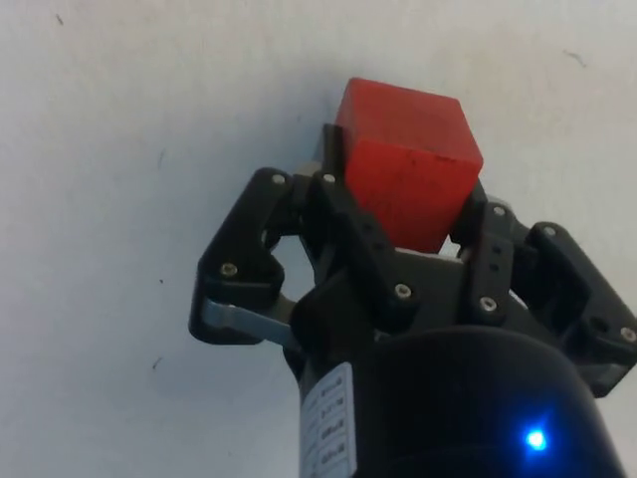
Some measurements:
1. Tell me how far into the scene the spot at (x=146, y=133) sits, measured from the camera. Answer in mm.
~329 mm.
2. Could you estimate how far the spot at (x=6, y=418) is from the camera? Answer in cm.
~47.9 cm.
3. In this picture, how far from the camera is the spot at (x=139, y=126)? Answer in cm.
~32.7 cm.
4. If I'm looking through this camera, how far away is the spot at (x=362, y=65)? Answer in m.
~0.312 m.
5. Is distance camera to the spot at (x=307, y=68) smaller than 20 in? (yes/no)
Yes.
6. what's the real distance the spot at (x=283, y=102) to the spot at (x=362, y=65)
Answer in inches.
~1.8 in.
